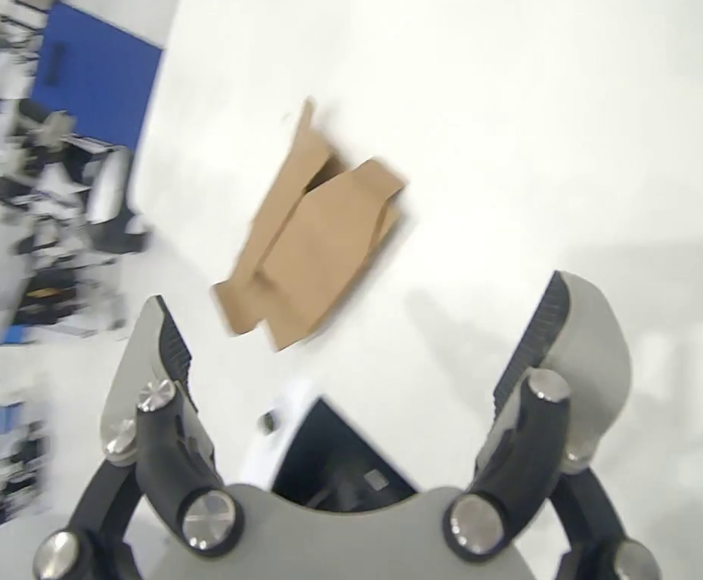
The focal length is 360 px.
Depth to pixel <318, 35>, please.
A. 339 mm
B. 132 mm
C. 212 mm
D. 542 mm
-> A. 339 mm
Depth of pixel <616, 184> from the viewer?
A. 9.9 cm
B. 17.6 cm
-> B. 17.6 cm
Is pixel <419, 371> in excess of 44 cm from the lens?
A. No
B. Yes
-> A. No
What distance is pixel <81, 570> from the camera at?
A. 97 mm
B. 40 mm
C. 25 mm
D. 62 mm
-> D. 62 mm
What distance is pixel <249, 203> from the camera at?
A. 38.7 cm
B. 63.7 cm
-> A. 38.7 cm
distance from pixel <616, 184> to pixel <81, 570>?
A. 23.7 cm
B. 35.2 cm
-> A. 23.7 cm
